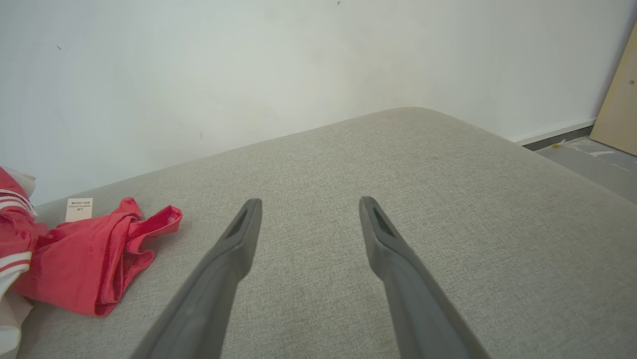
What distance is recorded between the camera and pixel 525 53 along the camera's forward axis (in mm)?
616

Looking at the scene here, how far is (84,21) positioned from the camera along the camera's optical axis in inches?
16.79

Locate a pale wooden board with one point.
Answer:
(620, 99)

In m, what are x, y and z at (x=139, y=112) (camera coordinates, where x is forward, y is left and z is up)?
(0.524, 0.402, 0.189)

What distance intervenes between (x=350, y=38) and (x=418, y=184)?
43.5cm

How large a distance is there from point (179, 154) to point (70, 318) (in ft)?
1.526

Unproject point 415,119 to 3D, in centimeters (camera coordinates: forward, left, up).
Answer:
(41.5, -16.3, 13.5)

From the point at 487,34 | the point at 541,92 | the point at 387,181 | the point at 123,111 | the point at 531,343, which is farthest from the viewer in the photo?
the point at 541,92

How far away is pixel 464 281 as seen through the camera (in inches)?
6.76

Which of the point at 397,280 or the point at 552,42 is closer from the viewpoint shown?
the point at 397,280

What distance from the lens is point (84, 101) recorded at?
1.609 ft

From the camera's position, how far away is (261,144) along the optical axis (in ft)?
1.454

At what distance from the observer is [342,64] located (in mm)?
555

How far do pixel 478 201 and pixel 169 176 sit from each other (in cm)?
42.5

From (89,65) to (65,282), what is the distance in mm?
503

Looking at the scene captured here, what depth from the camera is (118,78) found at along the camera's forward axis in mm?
484

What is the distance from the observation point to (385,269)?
81 millimetres

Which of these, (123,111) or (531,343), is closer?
(531,343)
